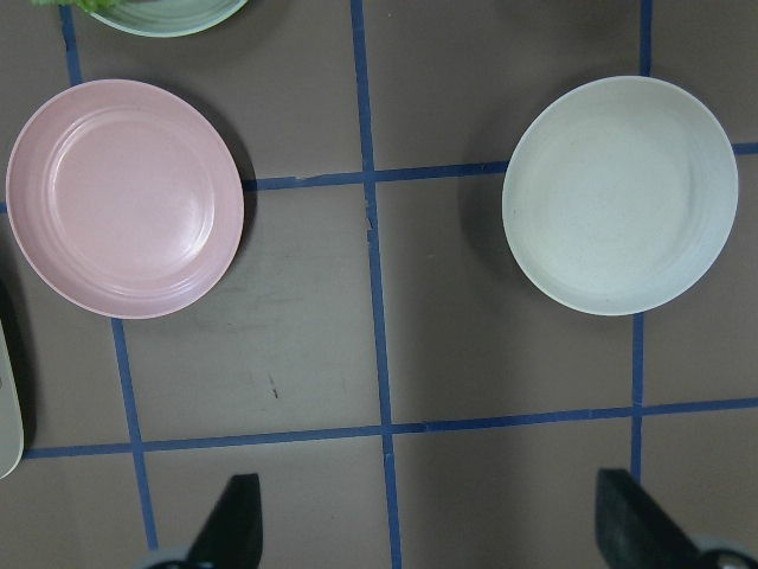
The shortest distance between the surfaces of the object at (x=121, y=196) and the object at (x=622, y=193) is 9 inches.
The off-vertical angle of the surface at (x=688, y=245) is 65 degrees.
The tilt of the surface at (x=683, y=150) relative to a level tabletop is 21 degrees.
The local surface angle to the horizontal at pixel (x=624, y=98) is 33 degrees.
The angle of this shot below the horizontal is 79 degrees.
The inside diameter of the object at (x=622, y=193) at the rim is 8 inches.
